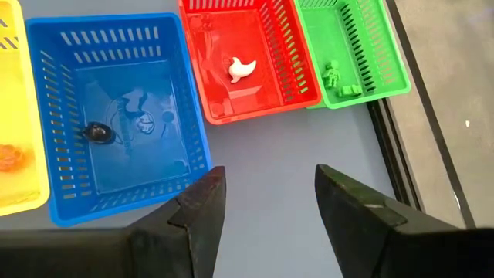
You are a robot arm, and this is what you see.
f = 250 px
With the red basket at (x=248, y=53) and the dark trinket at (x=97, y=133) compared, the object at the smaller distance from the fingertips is the dark trinket.
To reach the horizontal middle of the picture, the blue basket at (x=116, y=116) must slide right.
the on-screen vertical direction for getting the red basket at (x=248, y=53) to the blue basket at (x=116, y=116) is down
